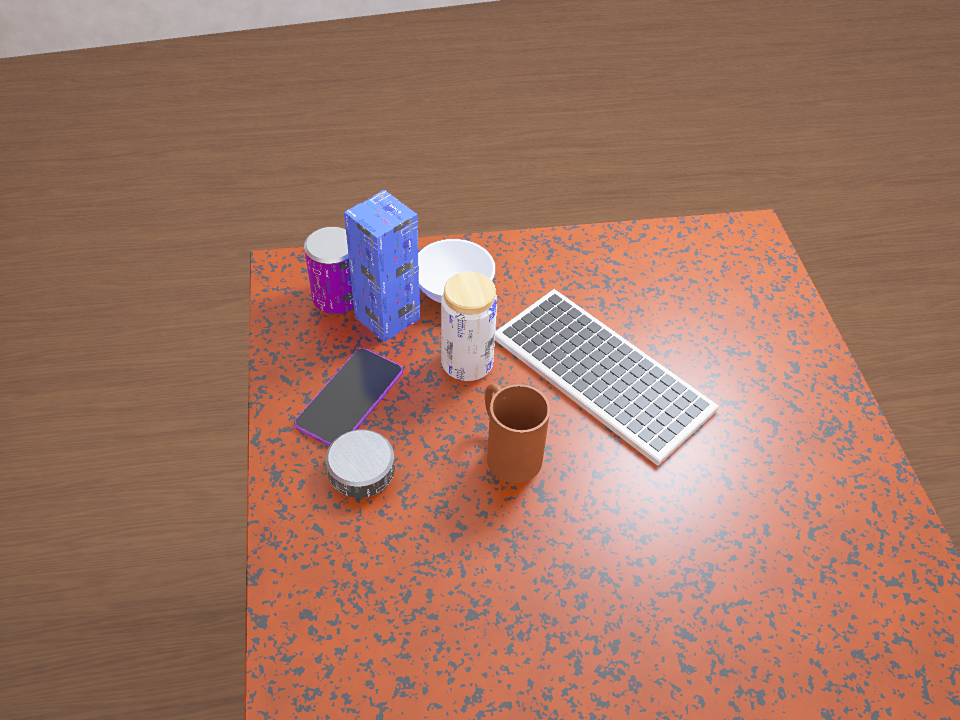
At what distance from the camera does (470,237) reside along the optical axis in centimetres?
145.2

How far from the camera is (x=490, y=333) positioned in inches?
47.41

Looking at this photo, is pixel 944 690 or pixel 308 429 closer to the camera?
pixel 944 690

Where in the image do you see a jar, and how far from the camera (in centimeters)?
(468, 325), 117.1 centimeters

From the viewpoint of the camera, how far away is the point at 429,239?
1.446m

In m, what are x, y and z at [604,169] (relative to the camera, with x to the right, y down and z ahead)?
(0.392, -0.600, 2.889)

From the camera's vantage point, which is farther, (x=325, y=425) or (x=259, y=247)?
(x=259, y=247)

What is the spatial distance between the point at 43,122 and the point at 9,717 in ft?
6.393

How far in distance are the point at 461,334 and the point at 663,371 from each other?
0.959ft

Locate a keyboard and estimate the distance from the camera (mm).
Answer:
[606, 375], 1257 mm

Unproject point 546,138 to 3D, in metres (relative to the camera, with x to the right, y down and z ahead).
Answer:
(0.216, -0.721, 2.983)

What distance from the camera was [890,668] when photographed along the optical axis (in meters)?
1.020

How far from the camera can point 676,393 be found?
124.0 centimetres

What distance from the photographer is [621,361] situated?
1.274m

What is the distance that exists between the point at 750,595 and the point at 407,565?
1.323 feet

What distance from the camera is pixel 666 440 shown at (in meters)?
1.190

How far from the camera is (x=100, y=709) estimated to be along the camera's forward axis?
177.2 cm

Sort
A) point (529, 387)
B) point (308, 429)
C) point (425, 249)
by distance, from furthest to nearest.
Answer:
point (425, 249) → point (308, 429) → point (529, 387)

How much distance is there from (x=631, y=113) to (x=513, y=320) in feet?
6.502
